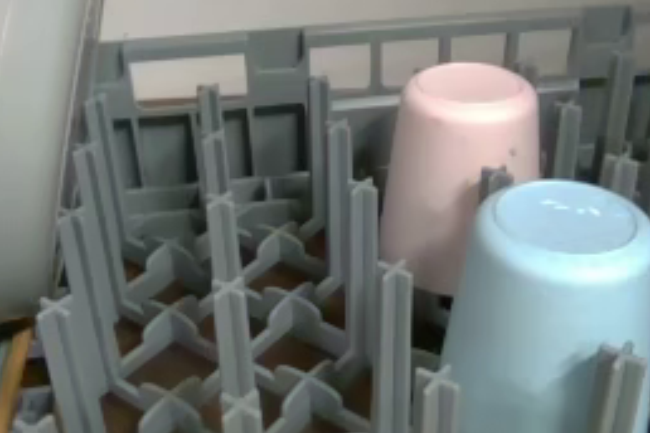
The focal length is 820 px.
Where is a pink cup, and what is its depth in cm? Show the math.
Location: (472, 106)
Opposite edges: (445, 292), (480, 63)
Size in the image = sqrt((480 - 445)**2 + (292 - 63)**2) = 232 px
True size ~ 10.1 cm
Distance = focal length * true size / size in the image = 820 * 10.1 / 232 = 35.7 cm
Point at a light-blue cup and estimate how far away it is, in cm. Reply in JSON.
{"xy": [560, 263], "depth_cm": 23.6}
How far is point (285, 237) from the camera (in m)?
0.408
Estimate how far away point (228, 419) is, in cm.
20.8
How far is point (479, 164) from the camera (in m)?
0.332
